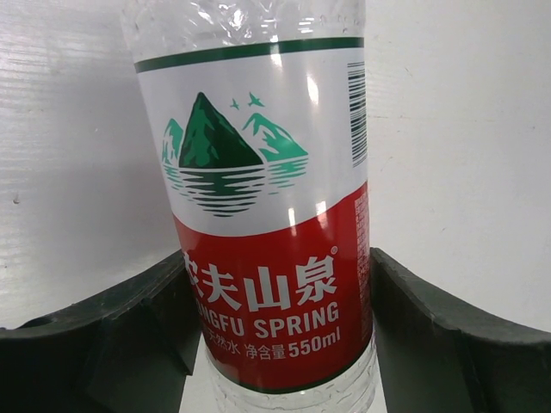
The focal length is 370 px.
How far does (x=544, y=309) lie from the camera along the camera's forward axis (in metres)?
0.370

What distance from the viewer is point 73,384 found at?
63mm

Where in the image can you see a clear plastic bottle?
(261, 198)

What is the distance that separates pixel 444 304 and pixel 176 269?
75 millimetres

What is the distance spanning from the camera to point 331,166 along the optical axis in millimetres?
89

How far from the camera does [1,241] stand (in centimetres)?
15.8

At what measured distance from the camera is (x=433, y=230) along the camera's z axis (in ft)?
0.873

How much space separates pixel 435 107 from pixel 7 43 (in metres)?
0.224

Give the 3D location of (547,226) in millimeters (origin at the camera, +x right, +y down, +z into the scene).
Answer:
(255, 19, 332)

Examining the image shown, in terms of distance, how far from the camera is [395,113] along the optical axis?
22.6cm

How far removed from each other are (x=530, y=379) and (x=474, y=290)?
0.301 m

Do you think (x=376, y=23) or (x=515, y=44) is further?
(x=515, y=44)

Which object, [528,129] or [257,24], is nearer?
[257,24]

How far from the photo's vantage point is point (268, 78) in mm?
77

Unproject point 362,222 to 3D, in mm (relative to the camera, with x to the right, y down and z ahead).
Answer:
(25, 5, 104)

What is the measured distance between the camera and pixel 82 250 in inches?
6.77

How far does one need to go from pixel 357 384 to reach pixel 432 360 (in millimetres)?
51

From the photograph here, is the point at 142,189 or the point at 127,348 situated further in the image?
the point at 142,189
